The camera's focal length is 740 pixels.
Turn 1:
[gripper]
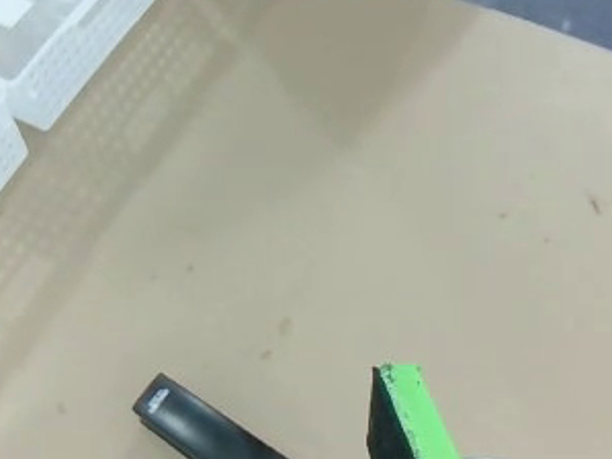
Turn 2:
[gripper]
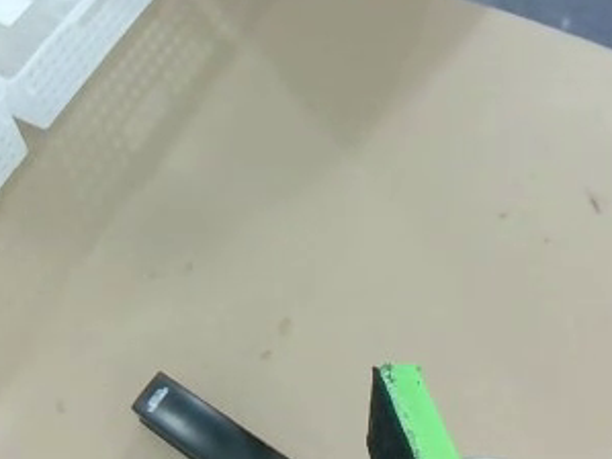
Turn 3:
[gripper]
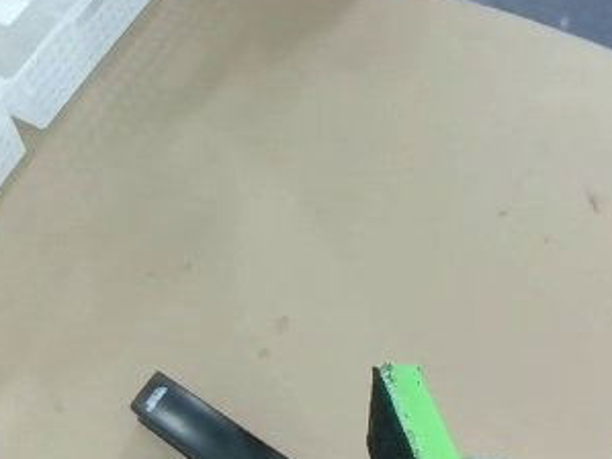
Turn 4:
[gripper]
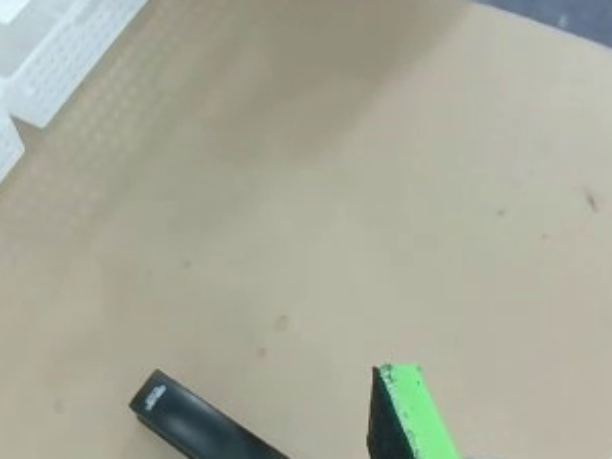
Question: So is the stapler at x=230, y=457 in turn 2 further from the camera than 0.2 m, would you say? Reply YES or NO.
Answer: YES

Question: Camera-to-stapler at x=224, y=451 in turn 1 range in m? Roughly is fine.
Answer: 0.39

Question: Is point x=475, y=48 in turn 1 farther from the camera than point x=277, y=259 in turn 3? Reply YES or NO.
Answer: YES

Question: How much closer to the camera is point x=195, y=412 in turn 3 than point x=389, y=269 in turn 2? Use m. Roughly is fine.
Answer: 0.07

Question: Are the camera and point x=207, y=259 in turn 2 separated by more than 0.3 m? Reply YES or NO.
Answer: YES

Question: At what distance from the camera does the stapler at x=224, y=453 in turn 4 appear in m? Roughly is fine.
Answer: 0.39

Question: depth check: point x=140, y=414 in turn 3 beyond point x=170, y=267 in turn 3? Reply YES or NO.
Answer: NO

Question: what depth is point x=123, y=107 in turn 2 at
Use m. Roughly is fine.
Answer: 0.56

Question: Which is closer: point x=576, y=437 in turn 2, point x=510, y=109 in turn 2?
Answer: point x=576, y=437 in turn 2

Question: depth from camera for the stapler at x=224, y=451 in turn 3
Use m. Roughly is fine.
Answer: 0.39

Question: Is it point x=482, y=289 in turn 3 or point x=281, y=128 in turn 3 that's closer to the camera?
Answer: point x=482, y=289 in turn 3

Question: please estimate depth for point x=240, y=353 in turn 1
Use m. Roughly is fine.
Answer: 0.46

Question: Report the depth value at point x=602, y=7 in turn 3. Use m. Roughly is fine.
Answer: 1.74

